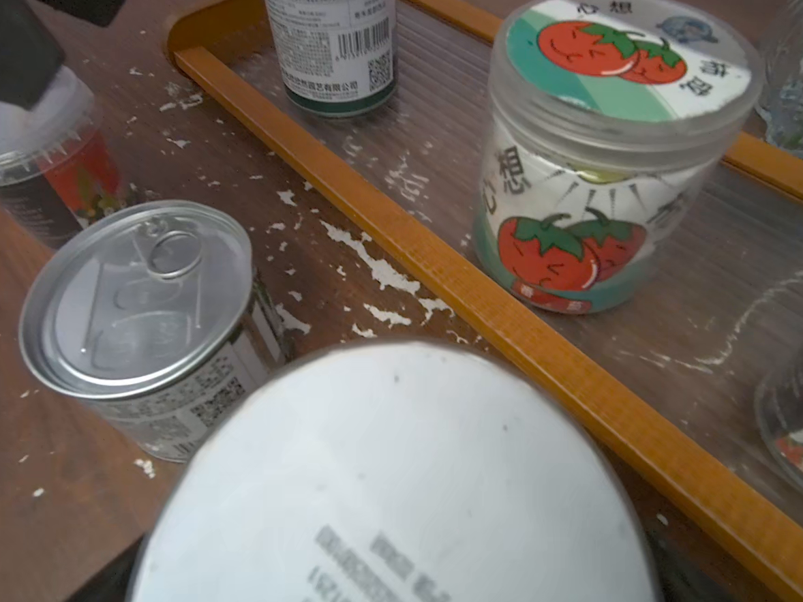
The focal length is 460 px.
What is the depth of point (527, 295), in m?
0.192
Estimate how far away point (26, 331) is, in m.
0.145
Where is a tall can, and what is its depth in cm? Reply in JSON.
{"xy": [327, 3], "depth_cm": 22.4}
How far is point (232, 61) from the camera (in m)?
0.327
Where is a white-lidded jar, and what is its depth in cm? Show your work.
Location: (399, 534)
Endpoints: (155, 527), (639, 527)
Span in pixels = 639 - 155 = 484 px
Actual span ≈ 7.5 cm
Depth = focal length * actual span / span in pixels = 460 * 7.5 / 484 = 7.1 cm
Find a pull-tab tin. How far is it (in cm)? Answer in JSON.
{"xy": [136, 313], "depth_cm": 14.9}
